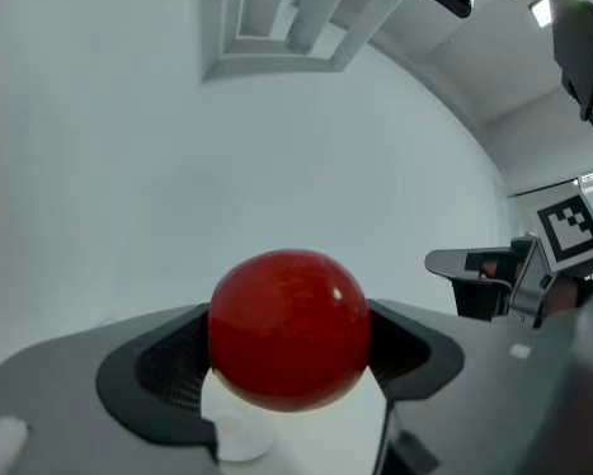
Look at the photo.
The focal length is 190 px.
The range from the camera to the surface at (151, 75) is 27 centimetres.
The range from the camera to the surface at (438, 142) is 89 centimetres.
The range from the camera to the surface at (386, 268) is 65 centimetres.
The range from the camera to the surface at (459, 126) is 107 centimetres.
